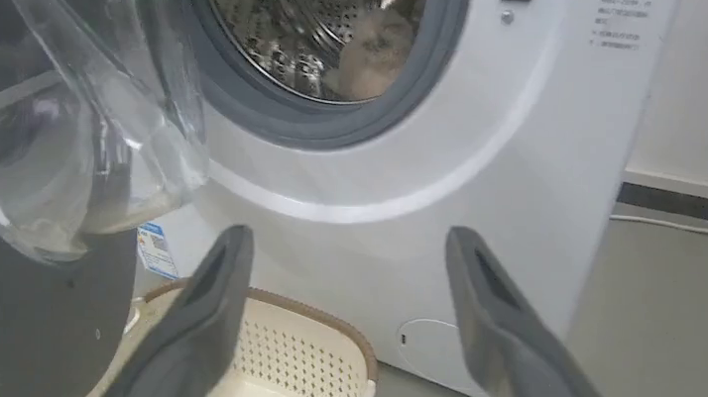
Input: How far away from the viewer does pixel column 707, row 108 sit?
Options: 15.4 in | 30.8 in | 7.7 in
Output: 30.8 in
Input: Distance of pixel column 578, row 185 from camera < 30 in?
Options: Yes | No
Output: Yes
Input: Quick one: depth of pixel column 557, row 106?
Options: 7.6 in | 13.9 in | 25.3 in | 4.2 in
Output: 13.9 in
